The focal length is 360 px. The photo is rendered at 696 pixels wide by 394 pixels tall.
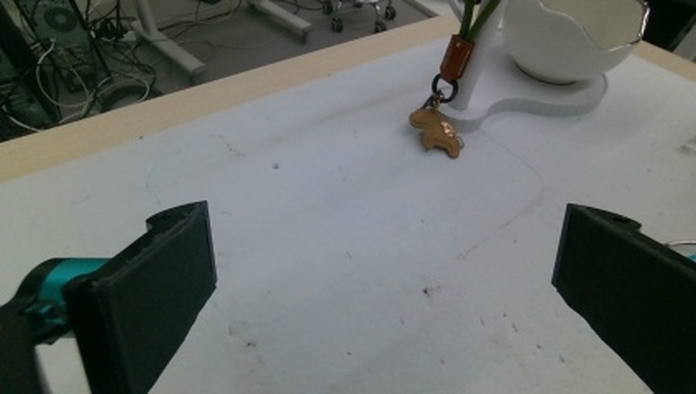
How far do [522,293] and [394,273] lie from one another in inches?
3.46

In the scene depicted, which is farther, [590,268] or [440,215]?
[440,215]

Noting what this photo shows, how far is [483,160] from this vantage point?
1.061 feet

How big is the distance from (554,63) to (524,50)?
0.033m

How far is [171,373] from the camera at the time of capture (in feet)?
0.637

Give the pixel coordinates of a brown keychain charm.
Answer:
(440, 130)

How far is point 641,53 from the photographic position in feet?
1.703

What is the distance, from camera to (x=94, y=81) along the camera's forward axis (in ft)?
4.391

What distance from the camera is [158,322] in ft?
0.207

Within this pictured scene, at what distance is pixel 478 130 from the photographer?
351 mm

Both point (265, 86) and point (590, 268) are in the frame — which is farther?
point (265, 86)

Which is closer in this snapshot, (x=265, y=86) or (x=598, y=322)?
(x=598, y=322)

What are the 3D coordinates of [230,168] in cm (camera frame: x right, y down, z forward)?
(-9.7, -2.4, 29.4)

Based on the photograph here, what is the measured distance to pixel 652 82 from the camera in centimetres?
44.0

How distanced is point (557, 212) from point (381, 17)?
1.890m

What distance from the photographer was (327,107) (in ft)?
1.166

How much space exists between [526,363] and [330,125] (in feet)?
0.798

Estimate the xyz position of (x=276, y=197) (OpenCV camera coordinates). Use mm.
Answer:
(-56, 1, 278)
